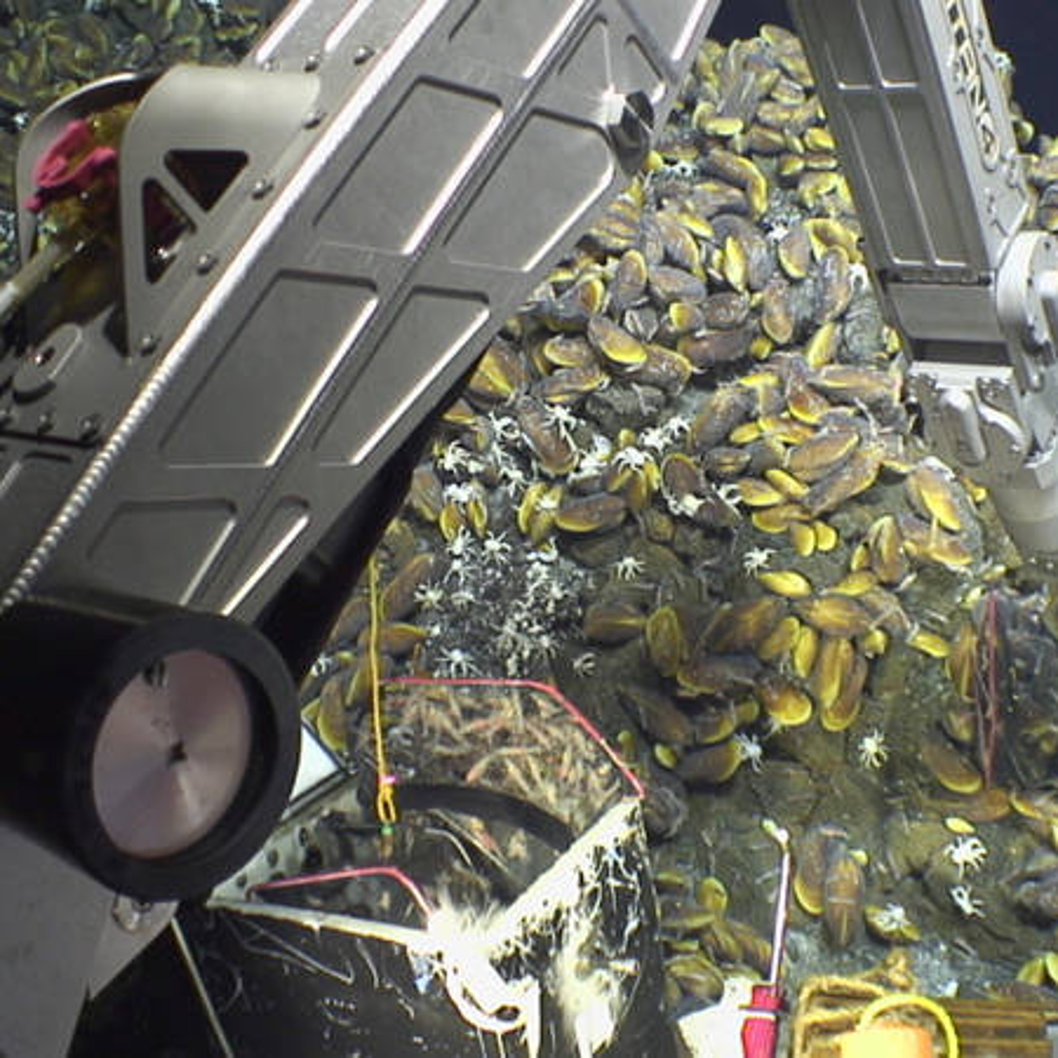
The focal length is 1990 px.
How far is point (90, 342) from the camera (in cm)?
134.7
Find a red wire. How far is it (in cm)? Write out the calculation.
Position in the image: (351, 875)
Endpoints: (250, 887), (424, 894)
Apparent span = √((424 − 250)² + (894 − 887)²) = 174 px
Actual span ≈ 13.9 cm
Depth = focal length × actual span / apparent span = 1990 × 13.9 / 174 = 159.0 cm
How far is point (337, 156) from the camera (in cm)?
135.8
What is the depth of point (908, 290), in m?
2.038
